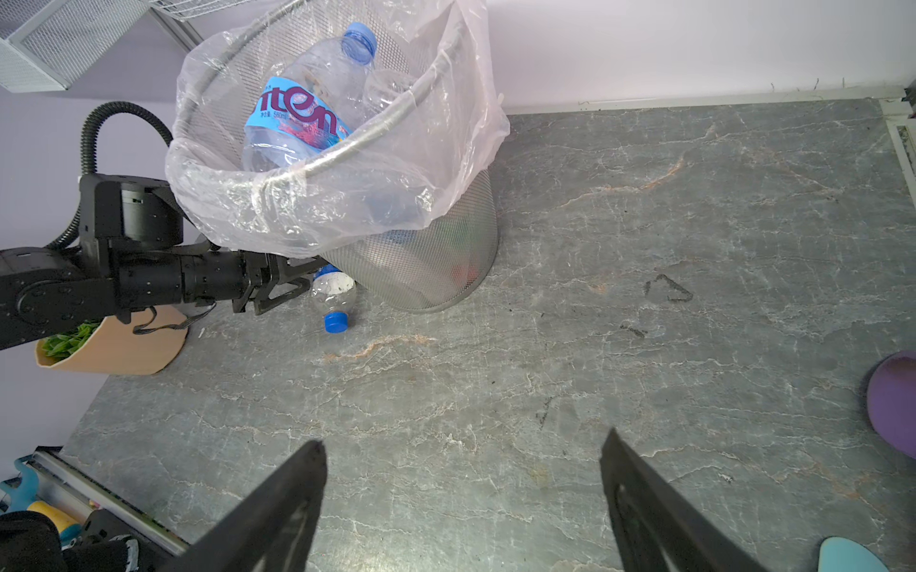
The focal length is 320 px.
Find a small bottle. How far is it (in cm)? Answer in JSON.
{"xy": [332, 284], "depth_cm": 46.1}
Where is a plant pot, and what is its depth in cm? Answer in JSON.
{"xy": [122, 352], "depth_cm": 47.4}
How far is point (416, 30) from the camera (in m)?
0.295
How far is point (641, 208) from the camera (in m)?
0.434
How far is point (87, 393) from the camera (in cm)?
55.7
